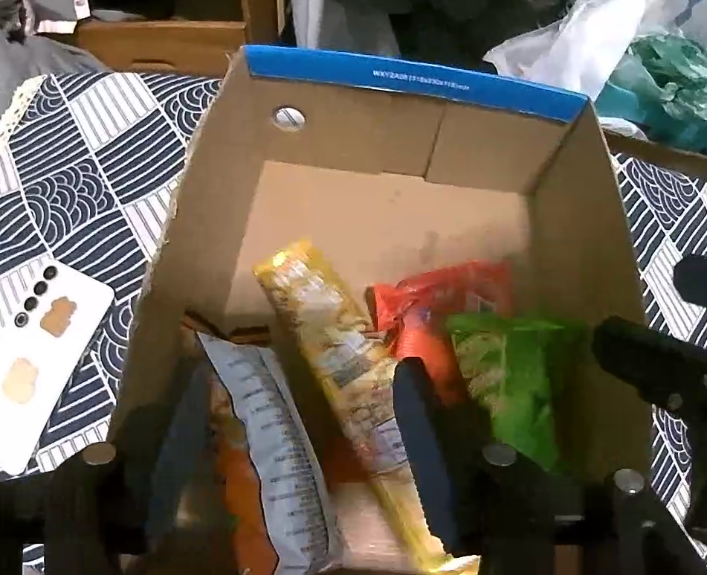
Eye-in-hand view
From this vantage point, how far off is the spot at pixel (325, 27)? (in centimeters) 56.9 cm
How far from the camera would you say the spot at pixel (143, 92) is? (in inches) 13.7 in
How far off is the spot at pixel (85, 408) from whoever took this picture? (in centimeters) 25.4 cm
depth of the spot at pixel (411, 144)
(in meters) 0.300 m
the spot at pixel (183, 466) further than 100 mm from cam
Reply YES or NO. NO
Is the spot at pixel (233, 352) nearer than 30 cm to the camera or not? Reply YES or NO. YES
